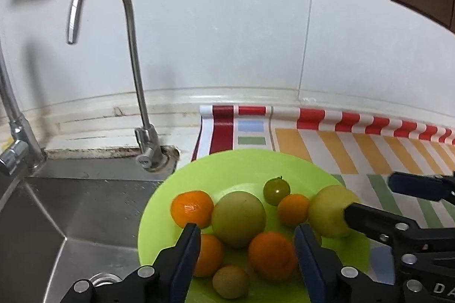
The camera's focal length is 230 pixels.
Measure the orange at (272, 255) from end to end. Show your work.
True size ~ 3.4 cm
Opposite edges: (256, 272), (288, 240)
Apparent size = sqrt((288 - 256)**2 + (272 - 240)**2) = 45 px
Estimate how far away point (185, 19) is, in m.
0.265
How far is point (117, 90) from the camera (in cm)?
32.9
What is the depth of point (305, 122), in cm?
36.7
